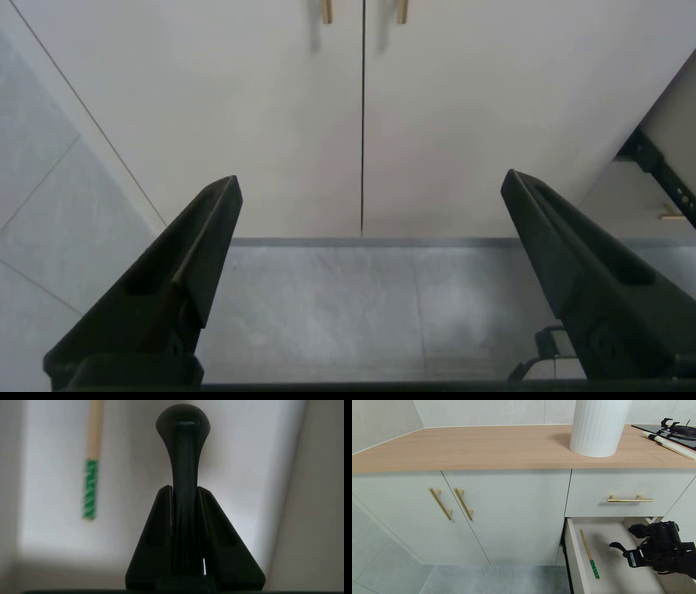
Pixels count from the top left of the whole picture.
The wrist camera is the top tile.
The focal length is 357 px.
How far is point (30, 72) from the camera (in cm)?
46.5
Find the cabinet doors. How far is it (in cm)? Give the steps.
Location: (435, 98)
Opposite edges: (365, 118), (641, 118)
Apparent span = 641 - 365 = 276 px
Physical span ≈ 41.8 cm
Distance from the camera = focal length · physical span / apparent span = 357 · 41.8 / 276 = 54.1 cm
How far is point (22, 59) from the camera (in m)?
0.45
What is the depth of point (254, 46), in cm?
44.0
